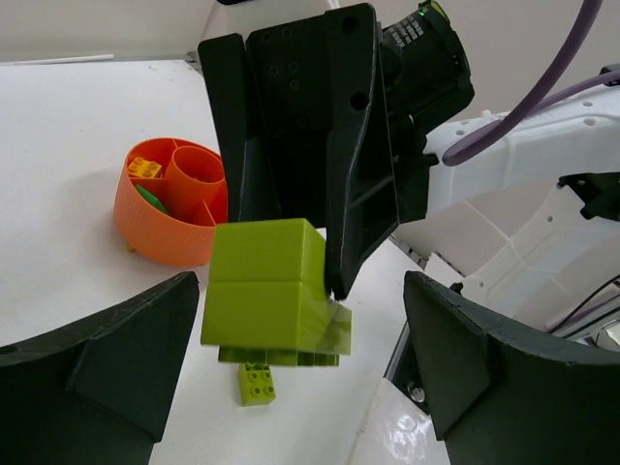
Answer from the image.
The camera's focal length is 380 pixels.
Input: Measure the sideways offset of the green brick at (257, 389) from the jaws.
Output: left by 5.3cm
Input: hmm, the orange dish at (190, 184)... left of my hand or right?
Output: left
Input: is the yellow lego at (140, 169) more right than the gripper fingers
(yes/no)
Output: no
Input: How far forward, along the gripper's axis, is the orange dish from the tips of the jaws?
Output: around 22.4cm
